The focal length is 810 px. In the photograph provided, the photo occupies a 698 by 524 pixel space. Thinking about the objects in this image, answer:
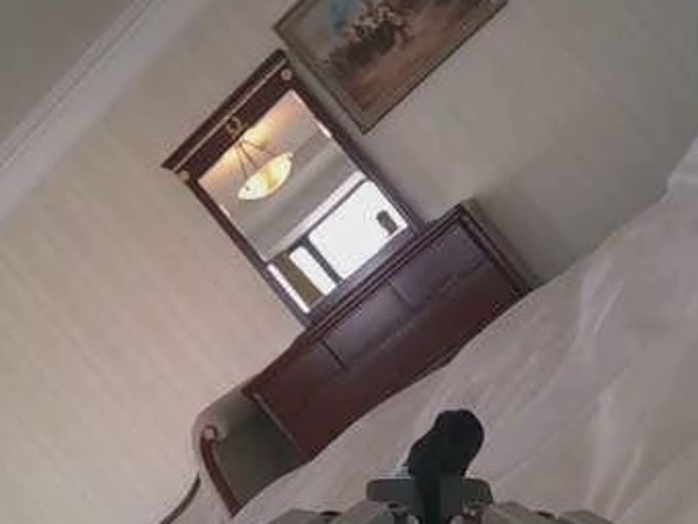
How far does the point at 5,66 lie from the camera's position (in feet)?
10.565

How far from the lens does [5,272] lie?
12.681ft

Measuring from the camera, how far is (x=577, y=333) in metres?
0.833

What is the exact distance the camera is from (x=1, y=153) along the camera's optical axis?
3.675 metres

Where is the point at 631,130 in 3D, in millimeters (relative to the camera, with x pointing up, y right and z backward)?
(514, 1113, -3140)

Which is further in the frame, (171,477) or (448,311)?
(171,477)

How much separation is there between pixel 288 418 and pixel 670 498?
2841 mm

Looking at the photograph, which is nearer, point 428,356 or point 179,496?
point 428,356

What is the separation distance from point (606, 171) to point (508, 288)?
2.331 ft

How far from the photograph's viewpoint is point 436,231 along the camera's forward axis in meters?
2.920

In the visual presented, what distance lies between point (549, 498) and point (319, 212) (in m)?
3.000

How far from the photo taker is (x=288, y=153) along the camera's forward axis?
347.3 centimetres

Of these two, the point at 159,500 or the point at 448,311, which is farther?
the point at 159,500

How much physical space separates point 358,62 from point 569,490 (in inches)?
119.47

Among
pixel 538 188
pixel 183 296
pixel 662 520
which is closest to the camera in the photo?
pixel 662 520

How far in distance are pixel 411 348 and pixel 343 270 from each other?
0.614 metres

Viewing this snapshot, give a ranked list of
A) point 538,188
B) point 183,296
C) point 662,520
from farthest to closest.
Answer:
1. point 183,296
2. point 538,188
3. point 662,520

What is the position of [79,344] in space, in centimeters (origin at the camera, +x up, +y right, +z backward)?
(-39.1, -126.0, -381.2)

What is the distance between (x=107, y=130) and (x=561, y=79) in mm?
1975

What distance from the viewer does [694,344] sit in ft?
1.775

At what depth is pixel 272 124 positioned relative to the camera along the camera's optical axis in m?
3.473

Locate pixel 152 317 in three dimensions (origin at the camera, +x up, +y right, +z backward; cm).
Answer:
(-25.9, -88.9, -371.0)

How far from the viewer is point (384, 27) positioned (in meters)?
3.328
